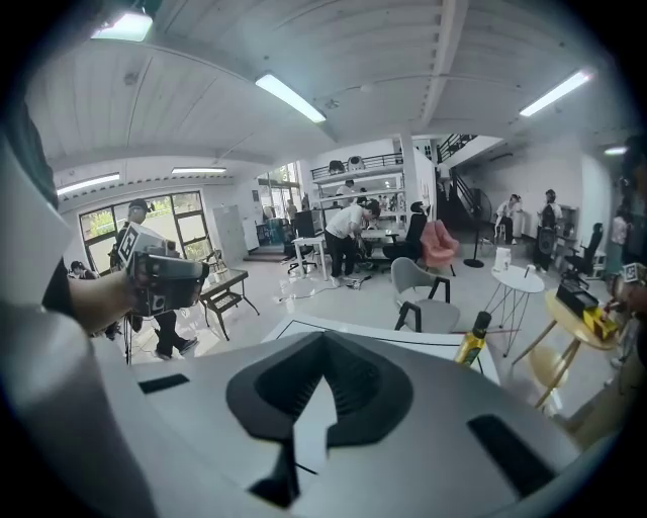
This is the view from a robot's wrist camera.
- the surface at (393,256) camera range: 2.21 metres
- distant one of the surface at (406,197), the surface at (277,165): the surface at (277,165)
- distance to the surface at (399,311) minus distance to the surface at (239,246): -3.71 metres
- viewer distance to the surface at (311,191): 3.43 metres
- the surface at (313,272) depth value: 3.05 metres
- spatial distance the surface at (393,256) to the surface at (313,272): 1.56 metres
